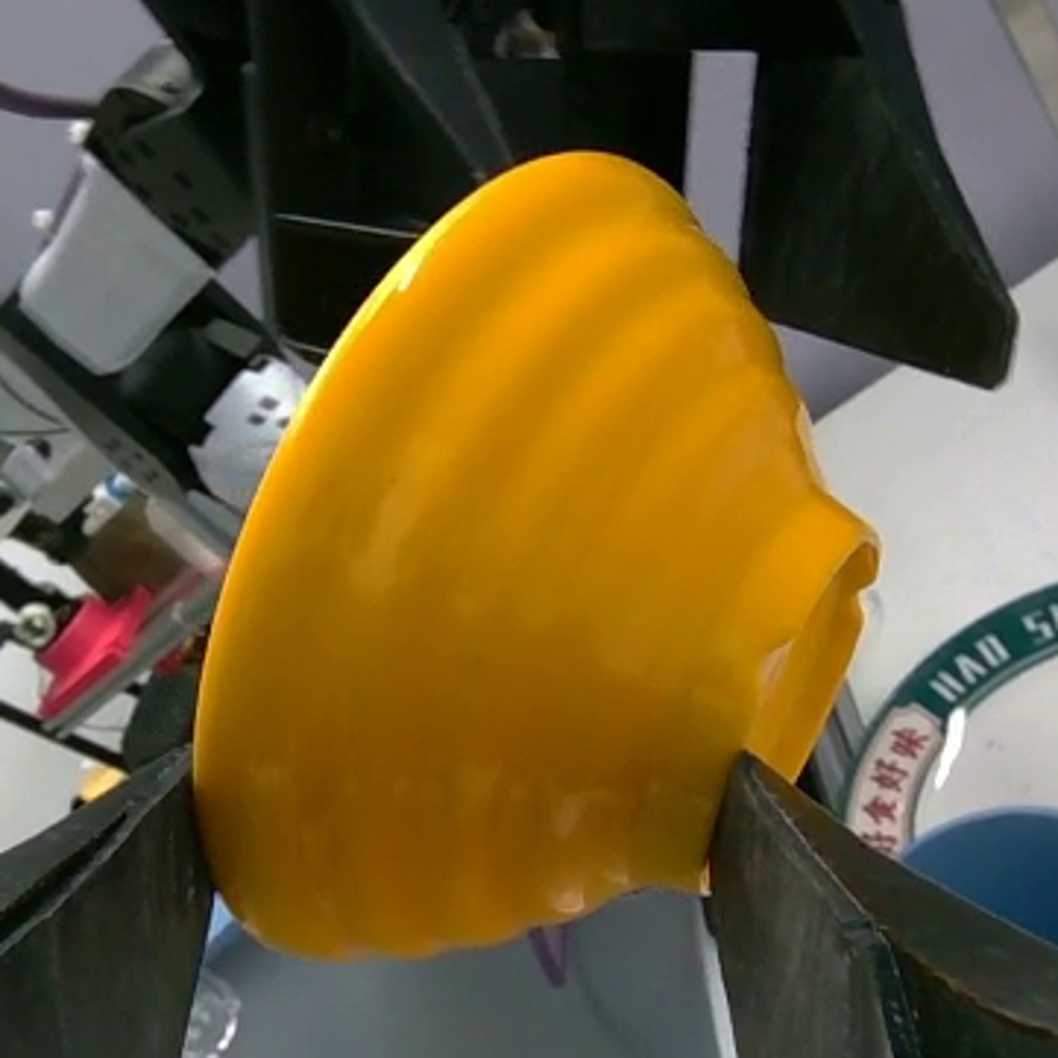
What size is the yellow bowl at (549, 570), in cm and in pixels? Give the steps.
Real size ≈ 10.0 cm
Opposite edges: (368, 953), (718, 253)
Size in the image = sqrt((718 - 368)^2 + (953 - 253)^2) = 783 px
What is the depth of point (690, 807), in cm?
14.3
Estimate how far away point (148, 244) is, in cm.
41.8
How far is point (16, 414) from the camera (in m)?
0.93
